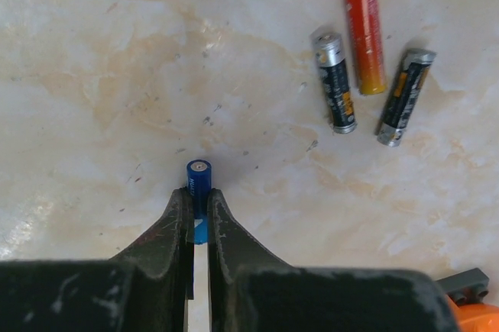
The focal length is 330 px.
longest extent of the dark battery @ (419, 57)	42 mm.
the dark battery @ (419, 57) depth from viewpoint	131 mm.
